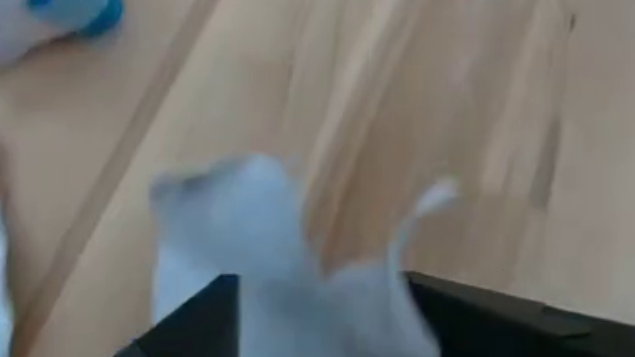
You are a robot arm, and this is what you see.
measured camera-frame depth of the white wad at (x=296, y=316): 114 millimeters
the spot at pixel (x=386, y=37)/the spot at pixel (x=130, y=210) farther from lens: the spot at pixel (x=386, y=37)
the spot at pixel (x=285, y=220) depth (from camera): 116 millimeters
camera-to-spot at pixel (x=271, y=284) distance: 116 millimeters
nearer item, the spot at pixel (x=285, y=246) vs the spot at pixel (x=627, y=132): the spot at pixel (x=285, y=246)
